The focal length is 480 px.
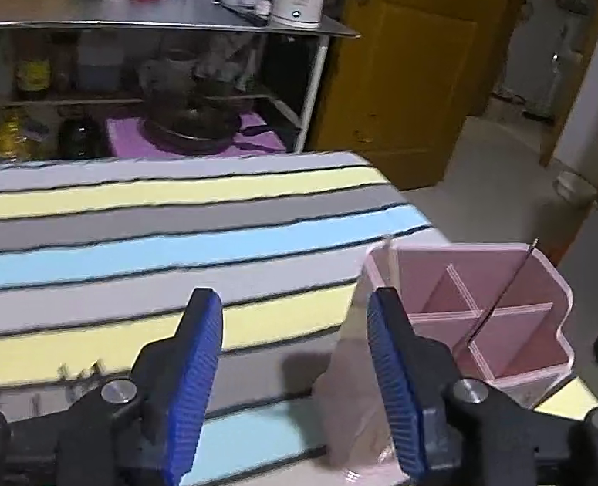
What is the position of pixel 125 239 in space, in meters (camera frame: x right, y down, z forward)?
(-0.171, 0.000, 0.448)

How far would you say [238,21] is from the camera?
46.20 inches

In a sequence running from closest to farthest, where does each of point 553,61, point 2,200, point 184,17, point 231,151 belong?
point 2,200 → point 184,17 → point 231,151 → point 553,61

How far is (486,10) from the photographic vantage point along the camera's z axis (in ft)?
5.44

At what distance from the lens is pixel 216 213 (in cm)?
51.7

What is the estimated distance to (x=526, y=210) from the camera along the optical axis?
2256 mm

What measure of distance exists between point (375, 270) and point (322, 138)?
4.703ft

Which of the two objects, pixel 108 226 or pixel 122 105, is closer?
pixel 108 226

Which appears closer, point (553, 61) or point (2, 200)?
point (2, 200)

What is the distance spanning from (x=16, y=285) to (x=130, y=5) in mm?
1060

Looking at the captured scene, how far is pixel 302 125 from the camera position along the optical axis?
148.5 cm

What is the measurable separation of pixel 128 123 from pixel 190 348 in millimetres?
1453

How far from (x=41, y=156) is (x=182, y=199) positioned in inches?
45.50

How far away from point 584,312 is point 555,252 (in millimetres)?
951

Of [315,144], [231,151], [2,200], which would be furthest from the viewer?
[315,144]

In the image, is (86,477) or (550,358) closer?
(86,477)

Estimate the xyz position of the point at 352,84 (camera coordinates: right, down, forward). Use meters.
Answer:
(0.186, -0.545, 1.569)

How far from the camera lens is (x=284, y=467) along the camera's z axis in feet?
1.00

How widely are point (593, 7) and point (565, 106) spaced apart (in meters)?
1.22

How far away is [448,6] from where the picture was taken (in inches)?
61.22

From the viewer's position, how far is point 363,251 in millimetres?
522

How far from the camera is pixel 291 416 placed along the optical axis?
1.118 ft

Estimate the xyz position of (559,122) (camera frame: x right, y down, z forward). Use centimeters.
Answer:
(169.5, -73.3, 267.2)
